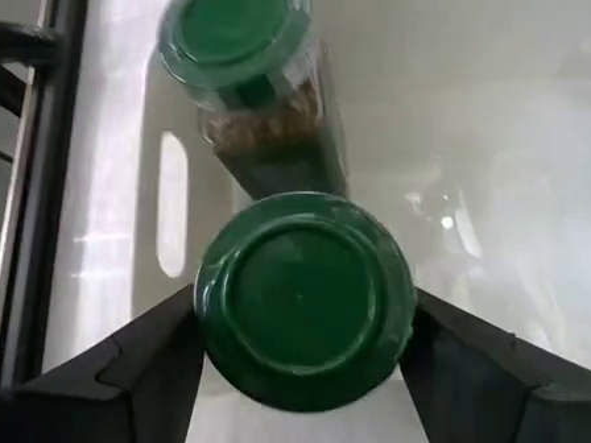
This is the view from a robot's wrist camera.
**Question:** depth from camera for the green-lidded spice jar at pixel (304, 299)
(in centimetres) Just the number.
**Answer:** 8.0

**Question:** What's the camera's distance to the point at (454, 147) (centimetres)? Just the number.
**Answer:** 20.0

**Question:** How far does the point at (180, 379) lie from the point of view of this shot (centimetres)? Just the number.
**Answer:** 7.9

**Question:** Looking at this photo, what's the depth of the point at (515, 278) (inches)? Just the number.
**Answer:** 7.1

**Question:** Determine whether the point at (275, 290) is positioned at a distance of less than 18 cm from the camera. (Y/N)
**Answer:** Y

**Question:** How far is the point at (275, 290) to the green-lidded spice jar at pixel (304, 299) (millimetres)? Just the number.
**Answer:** 6

